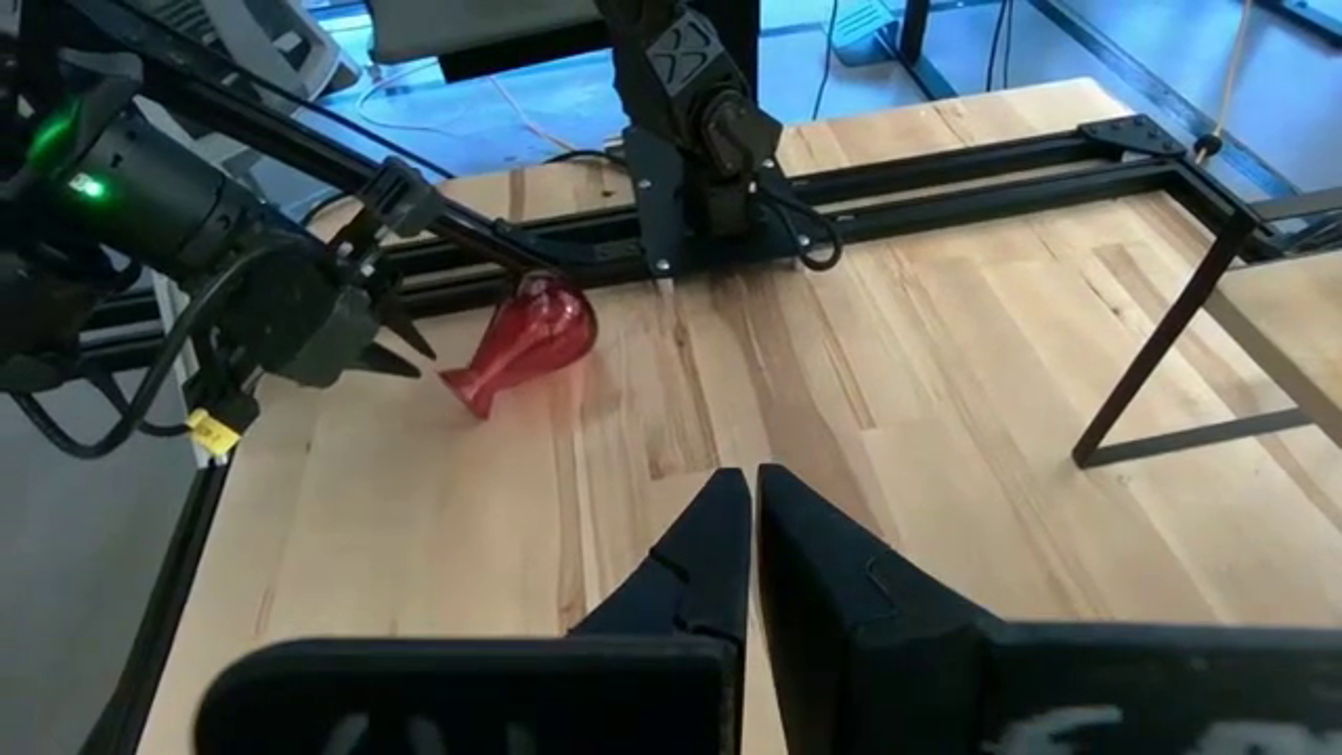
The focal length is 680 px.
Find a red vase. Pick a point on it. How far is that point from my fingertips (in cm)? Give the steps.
Where the fingertips would meet: pixel (750, 494), depth ≈ 10.9 cm
Red vase: pixel (537, 338), depth ≈ 44.4 cm
Forward = object depth - fingertip depth = 44.4 - 10.9 = 33.5 cm
Right of the fingertips ≈ -10.7 cm
Down from the fingertips ≈ -4.5 cm
Total distance = √(forward² + right² + down²) = √(33.5² + (-10.7)² + (-4.5)²) = 35.5 cm
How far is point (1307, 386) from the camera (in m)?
0.248
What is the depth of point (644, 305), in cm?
51.3
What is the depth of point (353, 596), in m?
0.379
